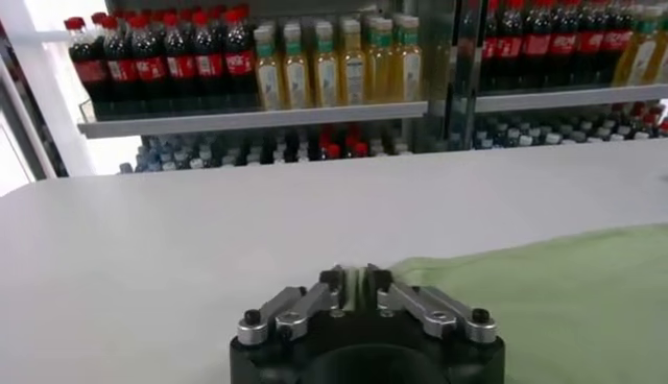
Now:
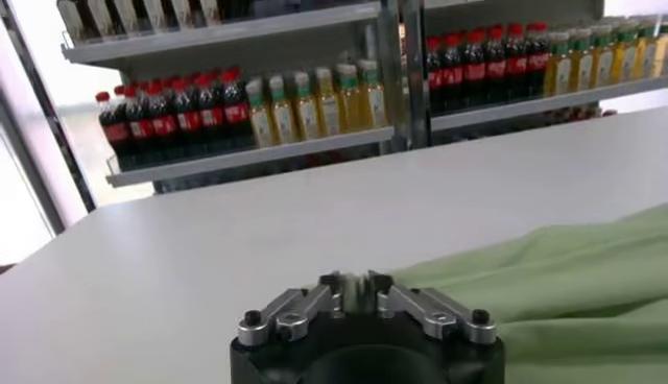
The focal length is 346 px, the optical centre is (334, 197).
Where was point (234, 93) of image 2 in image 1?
[239, 38]
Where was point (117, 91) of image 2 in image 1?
[94, 19]
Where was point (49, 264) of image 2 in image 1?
out of view
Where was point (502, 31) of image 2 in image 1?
out of view
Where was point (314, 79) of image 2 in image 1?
[339, 32]
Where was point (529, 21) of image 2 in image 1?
out of view
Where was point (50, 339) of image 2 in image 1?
out of view
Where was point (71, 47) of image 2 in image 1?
out of view
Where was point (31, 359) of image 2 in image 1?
out of view
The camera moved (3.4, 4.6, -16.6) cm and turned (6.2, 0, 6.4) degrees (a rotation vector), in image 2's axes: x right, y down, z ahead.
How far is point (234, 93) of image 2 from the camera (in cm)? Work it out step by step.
In image 1: (239, 38)
Lens distortion: small
Corrected for the turn = (239, 38) rotated by (-6.2, 0, -6.4) degrees = (228, 92)
Disparity in x = 228 − 234 = -6 px, too small to triangulate
Depth ≈ 102.8 cm
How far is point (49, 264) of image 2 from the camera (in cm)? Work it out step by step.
In image 1: out of view, so can't triangulate
Depth ≈ 37.8 cm
